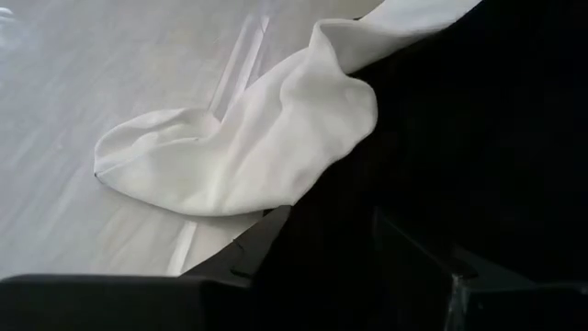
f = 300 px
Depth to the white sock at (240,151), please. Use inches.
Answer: Roughly 6.5 in
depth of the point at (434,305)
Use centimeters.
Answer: Roughly 6.4 cm
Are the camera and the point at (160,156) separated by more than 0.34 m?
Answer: No
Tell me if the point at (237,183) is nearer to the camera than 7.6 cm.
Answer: No
